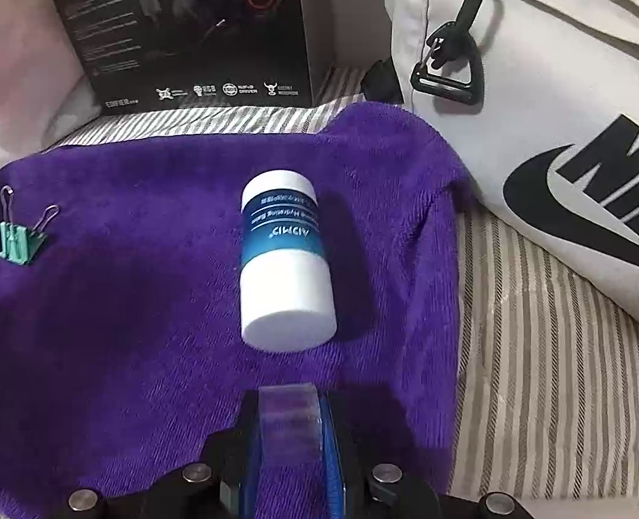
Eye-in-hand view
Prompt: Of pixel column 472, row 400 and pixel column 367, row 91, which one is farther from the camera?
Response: pixel column 367, row 91

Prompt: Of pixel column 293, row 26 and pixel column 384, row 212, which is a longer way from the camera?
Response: pixel column 293, row 26

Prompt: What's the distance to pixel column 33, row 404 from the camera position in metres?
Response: 0.138

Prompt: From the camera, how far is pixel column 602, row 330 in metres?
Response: 0.152

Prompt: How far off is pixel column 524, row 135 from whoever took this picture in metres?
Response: 0.141

